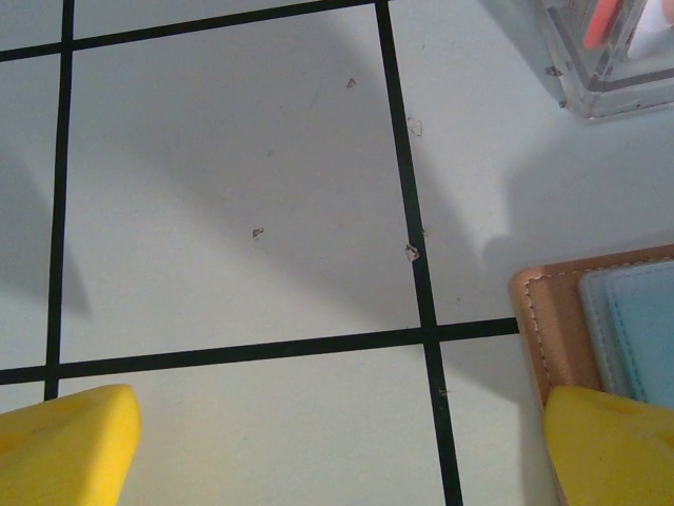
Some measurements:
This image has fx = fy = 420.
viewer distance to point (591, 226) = 10.4cm
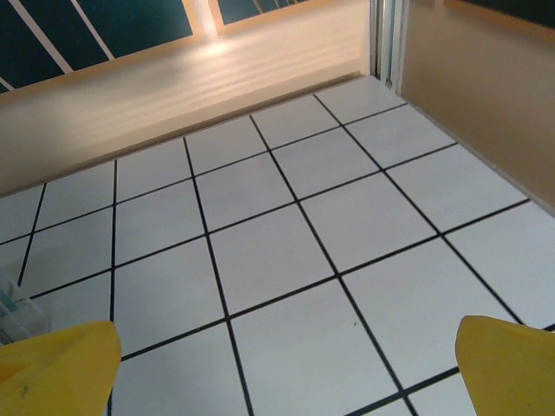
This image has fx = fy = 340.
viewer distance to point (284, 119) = 47.4cm
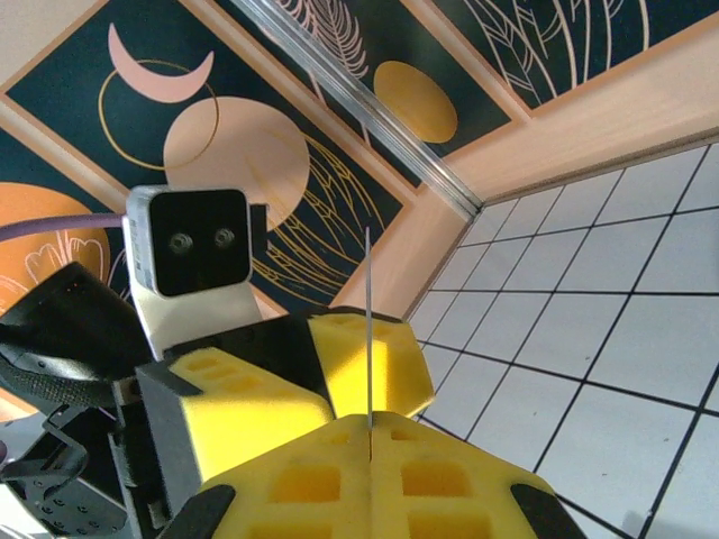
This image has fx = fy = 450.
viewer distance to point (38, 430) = 29.2cm
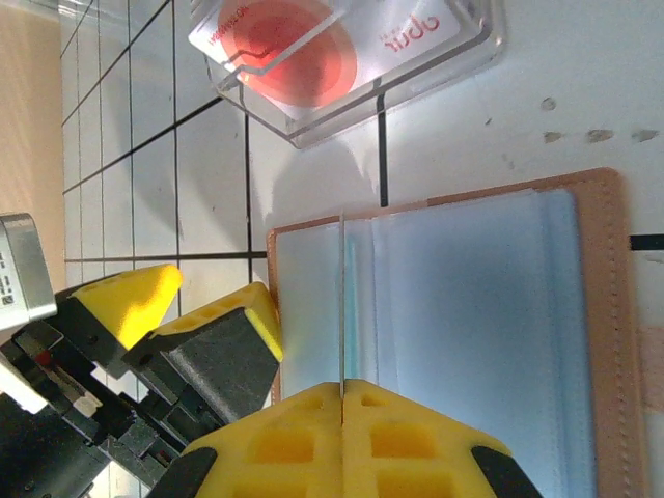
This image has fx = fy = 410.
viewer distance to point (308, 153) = 19.8cm
